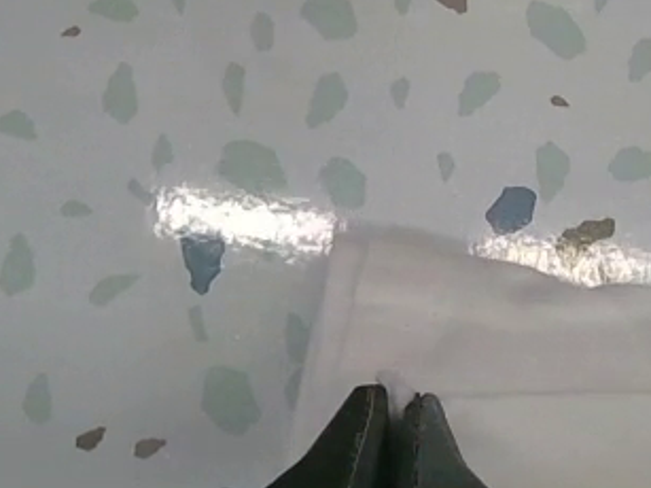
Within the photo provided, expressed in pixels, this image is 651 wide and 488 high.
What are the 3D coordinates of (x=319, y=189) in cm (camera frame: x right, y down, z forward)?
(-0.1, -1.5, 24.0)

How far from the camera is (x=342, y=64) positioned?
9.58 inches

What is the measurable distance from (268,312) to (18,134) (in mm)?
89

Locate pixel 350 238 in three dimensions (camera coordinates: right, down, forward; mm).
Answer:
(8, -1, 237)

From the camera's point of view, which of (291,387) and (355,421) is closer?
(355,421)

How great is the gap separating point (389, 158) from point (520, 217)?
0.041m

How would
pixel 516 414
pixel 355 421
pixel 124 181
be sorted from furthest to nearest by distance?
pixel 124 181
pixel 516 414
pixel 355 421

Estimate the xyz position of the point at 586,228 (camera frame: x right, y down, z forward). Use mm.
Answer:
(74, -5, 230)

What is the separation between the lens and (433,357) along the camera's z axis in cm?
23.0

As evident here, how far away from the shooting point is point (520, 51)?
23.8 centimetres

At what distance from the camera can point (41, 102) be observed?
25.2cm

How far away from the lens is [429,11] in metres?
0.242

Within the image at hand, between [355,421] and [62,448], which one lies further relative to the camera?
[62,448]

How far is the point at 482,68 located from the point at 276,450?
12.4cm

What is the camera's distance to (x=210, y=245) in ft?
0.792

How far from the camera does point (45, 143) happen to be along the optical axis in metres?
0.250

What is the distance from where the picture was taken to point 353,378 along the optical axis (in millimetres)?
232

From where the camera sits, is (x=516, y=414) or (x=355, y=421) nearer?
(x=355, y=421)

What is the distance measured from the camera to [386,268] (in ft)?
0.770

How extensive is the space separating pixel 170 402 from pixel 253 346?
0.028 meters

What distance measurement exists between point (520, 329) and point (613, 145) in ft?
0.197

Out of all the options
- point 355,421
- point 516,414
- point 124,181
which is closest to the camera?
point 355,421
